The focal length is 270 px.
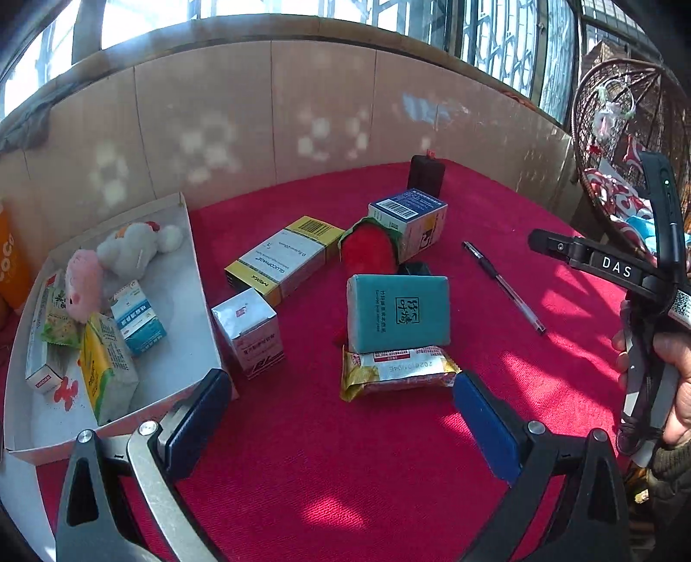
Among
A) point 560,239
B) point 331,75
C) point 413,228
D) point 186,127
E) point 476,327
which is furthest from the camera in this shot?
point 331,75

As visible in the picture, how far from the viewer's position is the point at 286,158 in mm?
394

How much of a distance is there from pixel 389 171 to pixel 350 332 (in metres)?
0.405

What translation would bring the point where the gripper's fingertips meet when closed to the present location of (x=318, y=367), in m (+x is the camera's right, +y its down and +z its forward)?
(-0.016, 0.018, 0.055)

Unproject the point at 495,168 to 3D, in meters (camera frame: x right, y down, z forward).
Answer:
(0.563, -0.458, 0.781)

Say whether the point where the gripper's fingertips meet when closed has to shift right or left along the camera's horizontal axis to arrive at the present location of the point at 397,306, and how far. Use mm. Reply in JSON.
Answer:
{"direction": "right", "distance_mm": 37}

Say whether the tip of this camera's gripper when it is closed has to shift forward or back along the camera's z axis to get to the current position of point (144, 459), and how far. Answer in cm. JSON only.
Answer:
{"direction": "back", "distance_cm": 8.3}

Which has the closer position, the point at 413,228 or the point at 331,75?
the point at 413,228

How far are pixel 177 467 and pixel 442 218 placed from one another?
0.311m

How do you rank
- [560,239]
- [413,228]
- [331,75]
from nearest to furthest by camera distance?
[560,239], [413,228], [331,75]

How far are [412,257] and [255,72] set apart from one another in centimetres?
34.3

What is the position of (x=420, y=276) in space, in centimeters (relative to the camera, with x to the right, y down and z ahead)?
(5.5, -1.1, 18.1)

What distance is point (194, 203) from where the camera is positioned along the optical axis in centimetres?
34.7

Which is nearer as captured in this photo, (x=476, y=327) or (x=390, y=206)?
(x=476, y=327)

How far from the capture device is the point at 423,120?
489 mm

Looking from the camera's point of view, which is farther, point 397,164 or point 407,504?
point 397,164

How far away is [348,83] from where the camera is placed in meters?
0.354

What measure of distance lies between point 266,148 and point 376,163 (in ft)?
0.781

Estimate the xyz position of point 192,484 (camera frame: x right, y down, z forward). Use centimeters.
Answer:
(-9.5, 12.1, 11.5)

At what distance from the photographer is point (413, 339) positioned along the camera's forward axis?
173 mm

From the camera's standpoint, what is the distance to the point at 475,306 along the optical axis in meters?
0.232

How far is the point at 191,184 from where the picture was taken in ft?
1.072

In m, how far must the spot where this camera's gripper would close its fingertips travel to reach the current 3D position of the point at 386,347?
0.048

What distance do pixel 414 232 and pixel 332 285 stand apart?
3.83 inches

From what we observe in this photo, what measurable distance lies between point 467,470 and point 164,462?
0.548 ft

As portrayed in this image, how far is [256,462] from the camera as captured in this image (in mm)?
134

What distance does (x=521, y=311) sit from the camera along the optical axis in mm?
229
